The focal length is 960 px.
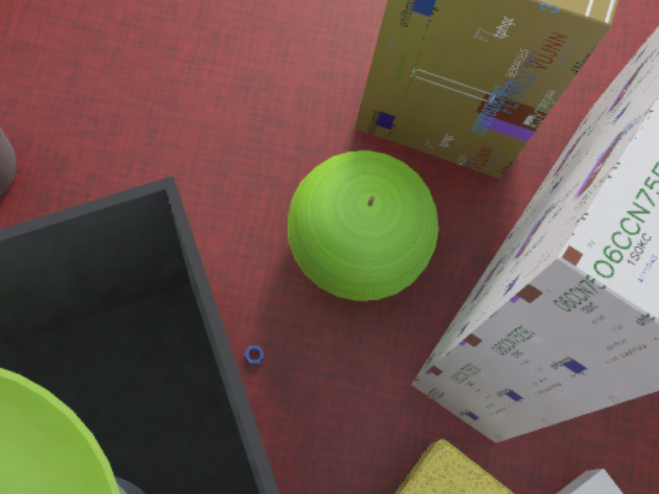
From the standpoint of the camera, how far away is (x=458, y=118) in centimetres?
53.1

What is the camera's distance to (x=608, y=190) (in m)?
0.29

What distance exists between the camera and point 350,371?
55.0 cm

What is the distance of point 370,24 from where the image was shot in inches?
24.08

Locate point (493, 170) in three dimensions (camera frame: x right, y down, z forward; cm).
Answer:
(9.8, -4.6, 58.0)

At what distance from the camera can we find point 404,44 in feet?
1.56

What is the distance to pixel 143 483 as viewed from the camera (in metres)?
0.52

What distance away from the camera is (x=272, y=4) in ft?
2.00

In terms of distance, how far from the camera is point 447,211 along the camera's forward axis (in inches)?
22.87

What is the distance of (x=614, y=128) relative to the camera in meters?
0.38
